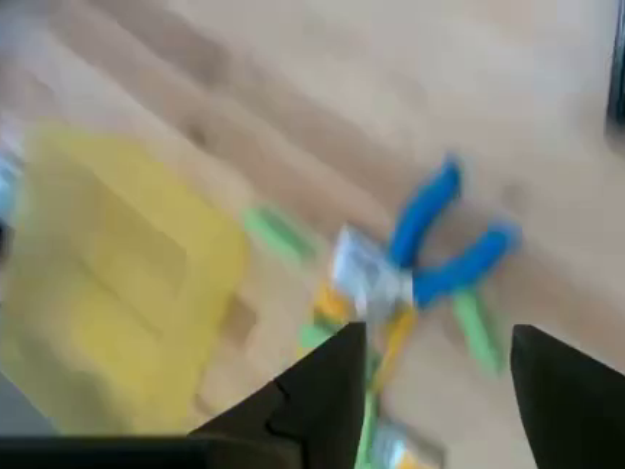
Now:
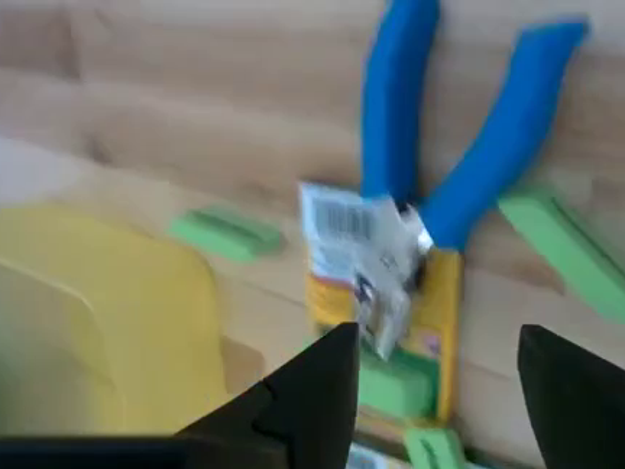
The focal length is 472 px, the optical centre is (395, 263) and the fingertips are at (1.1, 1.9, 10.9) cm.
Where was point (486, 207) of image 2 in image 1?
[449, 292]
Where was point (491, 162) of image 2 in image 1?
[461, 274]
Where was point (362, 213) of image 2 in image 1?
[376, 265]
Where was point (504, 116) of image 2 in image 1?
[475, 258]
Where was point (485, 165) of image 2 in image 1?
[457, 274]
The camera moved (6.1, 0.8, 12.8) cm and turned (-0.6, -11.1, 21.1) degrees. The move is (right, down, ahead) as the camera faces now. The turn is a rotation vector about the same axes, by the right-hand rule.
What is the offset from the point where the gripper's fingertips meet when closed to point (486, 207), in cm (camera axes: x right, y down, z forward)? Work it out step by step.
In image 1: (449, 292)
Lens distortion: small
Without the rotation = (449, 292) rotated by (0.6, 11.1, -21.1) degrees = (549, 249)
Disparity in x = 549 - 486 = 63 px
Pixels from centre = 549 - 395 = 154 px
Depth = (focal length * move right - pixels from centre * move ahead) / disparity = (472 * 6.1 - 154 * 12.8) / 63 = (2879.2 - 1971.2) / 63 = 908 / 63 = 14.4 cm
Right of the camera = (x - centre x) * depth / focal length = (486 - 395) * 14.4 / 472 = 2.8 cm
Down from the camera = (y - centre y) * depth / focal length = (207 - 263) * 14.4 / 472 = -1.7 cm
Offset = (right, down, depth) - fingertips = (2.8, -1.7, 14.4) - (1.1, 1.9, 10.9) = (1.7, -3.6, 3.5) cm
Between the fingers? no
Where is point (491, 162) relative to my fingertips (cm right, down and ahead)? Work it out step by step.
In image 1: (461, 274)
Lens distortion: small
Without the rotation = (461, 274) rotated by (0.6, 11.1, -21.1) degrees = (555, 227)
Disparity in y = 227 - 162 = 65 px
Pixels from centre = 227 - 263 = -36 px
Depth = (focal length * move down - pixels from centre * move ahead) / disparity = (472 * 0.8 - (-36) * 12.8) / 65 = (377.6 - (-460.8)) / 65 = 838.4 / 65 = 12.9 cm
Right of the camera = (x - centre x) * depth / focal length = (491 - 395) * 12.9 / 472 = 2.6 cm
Down from the camera = (y - centre y) * depth / focal length = (162 - 263) * 12.9 / 472 = -2.8 cm
Offset = (right, down, depth) - fingertips = (2.6, -2.8, 12.9) - (1.1, 1.9, 10.9) = (1.5, -4.7, 2.0) cm
Between the fingers? no
